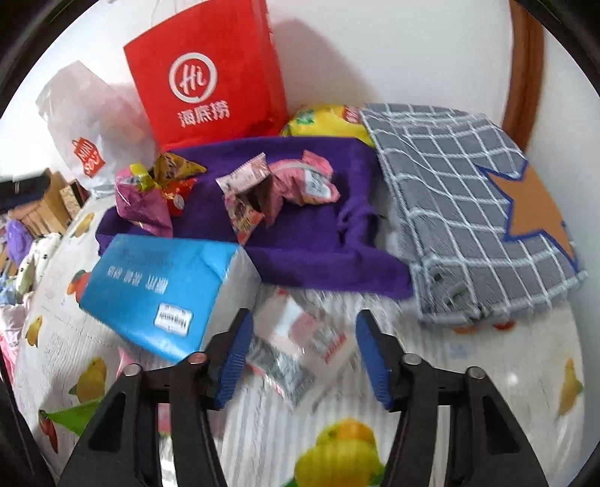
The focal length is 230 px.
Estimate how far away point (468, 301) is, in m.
0.128
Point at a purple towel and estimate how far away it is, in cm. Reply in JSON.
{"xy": [323, 257], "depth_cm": 16.2}
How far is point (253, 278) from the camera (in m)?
0.175
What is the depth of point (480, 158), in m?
0.236
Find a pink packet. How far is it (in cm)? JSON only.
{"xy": [303, 181], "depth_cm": 21.1}
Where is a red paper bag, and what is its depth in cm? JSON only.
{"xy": [205, 70], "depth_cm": 22.1}
